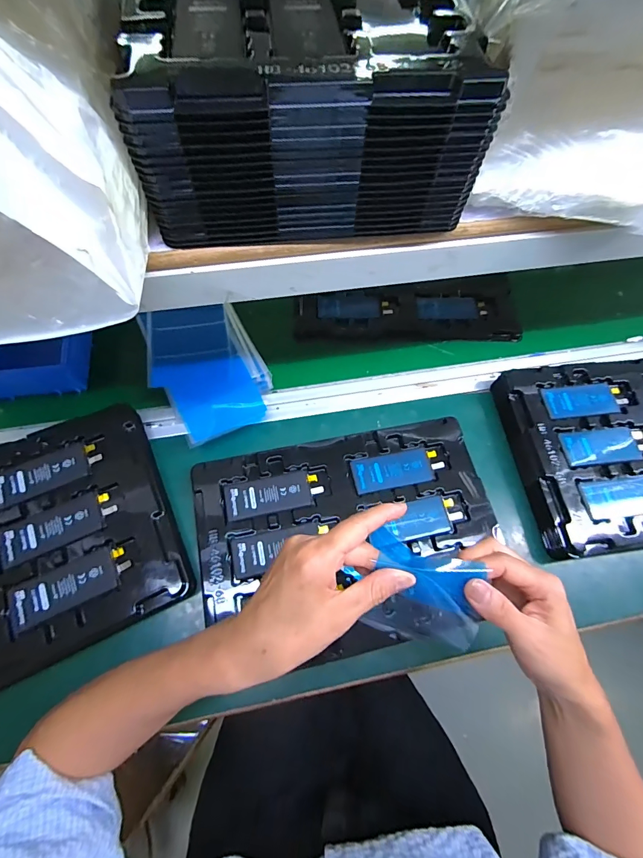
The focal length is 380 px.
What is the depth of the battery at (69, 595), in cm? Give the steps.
Edges: (7, 616), (116, 564)
Actual span ≈ 11.7 cm
Apparent span = √((116 - 7)² + (616 - 564)²) = 121 px
Distance = focal length × actual span / apparent span = 380 × 11.7 / 121 = 36.7 cm
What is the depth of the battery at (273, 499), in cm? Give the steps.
Edges: (224, 504), (311, 489)
Actual span ≈ 10.3 cm
Apparent span = √((311 - 224)² + (504 - 489)²) = 88 px
Distance = focal length × actual span / apparent span = 380 × 10.3 / 88 = 44.5 cm
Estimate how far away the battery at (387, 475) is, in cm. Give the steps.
Edges: (352, 478), (430, 463)
Actual span ≈ 9.7 cm
Apparent span = √((430 - 352)² + (478 - 463)²) = 79 px
Distance = focal length × actual span / apparent span = 380 × 9.7 / 79 = 46.7 cm
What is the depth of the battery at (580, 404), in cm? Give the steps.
Edges: (544, 405), (616, 398)
Actual span ≈ 9.2 cm
Apparent span = √((616 - 544)² + (405 - 398)²) = 72 px
Distance = focal length × actual span / apparent span = 380 × 9.2 / 72 = 48.6 cm
